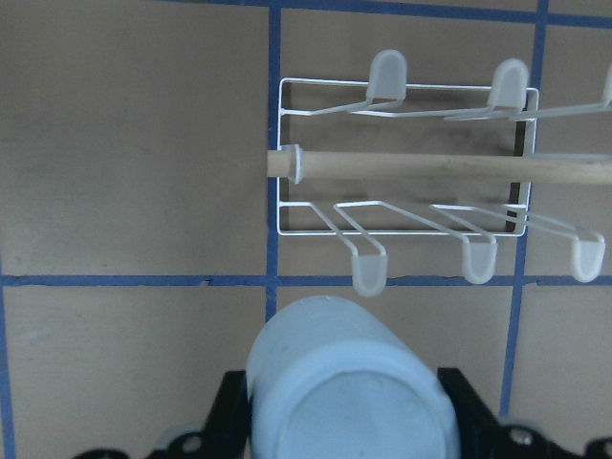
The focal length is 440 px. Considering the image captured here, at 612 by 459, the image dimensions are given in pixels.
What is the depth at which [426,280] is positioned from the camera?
0.42 meters

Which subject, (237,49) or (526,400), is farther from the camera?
(526,400)

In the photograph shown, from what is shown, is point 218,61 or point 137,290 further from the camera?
point 137,290

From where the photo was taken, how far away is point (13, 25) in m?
0.35

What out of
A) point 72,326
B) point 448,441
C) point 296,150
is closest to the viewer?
point 448,441

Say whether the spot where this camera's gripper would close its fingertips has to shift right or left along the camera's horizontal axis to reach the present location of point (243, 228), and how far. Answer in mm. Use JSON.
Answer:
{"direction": "left", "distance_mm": 70}

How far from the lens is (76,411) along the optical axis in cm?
41.0

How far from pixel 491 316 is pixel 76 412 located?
40.5 centimetres

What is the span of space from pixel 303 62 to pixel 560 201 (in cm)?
27.4

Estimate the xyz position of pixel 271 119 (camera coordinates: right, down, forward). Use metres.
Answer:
(-0.032, -0.095, 0.384)

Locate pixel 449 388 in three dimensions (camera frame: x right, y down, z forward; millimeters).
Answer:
(44, 49, 137)

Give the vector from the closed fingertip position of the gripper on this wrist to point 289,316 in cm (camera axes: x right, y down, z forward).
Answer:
(-2.0, -2.1, 2.5)

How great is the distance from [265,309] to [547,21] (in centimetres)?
36.2

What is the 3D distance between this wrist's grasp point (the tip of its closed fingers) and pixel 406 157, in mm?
124

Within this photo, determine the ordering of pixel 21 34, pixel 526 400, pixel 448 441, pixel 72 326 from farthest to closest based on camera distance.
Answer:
1. pixel 526 400
2. pixel 72 326
3. pixel 21 34
4. pixel 448 441

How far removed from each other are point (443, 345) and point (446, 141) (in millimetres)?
197

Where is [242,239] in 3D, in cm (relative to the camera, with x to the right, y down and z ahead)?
(-5.9, 0.9, 39.9)

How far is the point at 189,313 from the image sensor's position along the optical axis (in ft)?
1.33

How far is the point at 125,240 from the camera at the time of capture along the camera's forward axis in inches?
15.32

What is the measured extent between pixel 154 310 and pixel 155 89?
193 millimetres

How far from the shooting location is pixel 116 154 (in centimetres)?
37.7

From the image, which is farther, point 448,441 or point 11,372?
point 11,372

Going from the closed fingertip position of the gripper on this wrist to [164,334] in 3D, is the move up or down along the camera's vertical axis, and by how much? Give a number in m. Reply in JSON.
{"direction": "down", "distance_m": 0.038}

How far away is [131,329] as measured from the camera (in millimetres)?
403

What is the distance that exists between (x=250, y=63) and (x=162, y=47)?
0.07 meters

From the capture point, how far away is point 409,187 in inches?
16.00

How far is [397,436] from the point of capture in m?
0.13
